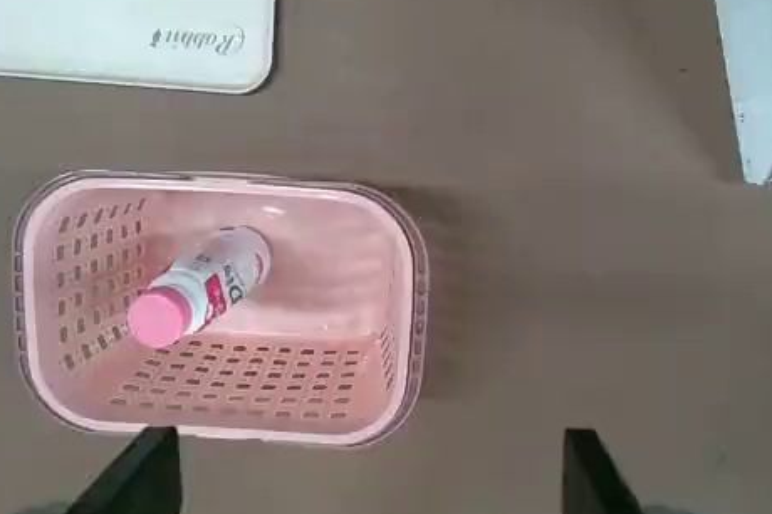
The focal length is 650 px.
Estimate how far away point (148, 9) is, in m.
0.601
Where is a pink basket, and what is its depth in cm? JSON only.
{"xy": [312, 360], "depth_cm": 61.2}
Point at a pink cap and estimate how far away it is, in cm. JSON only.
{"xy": [160, 316], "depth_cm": 43.5}
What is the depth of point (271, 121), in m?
0.620
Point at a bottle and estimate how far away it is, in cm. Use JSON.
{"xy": [212, 279], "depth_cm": 48.5}
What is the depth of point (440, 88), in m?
0.614
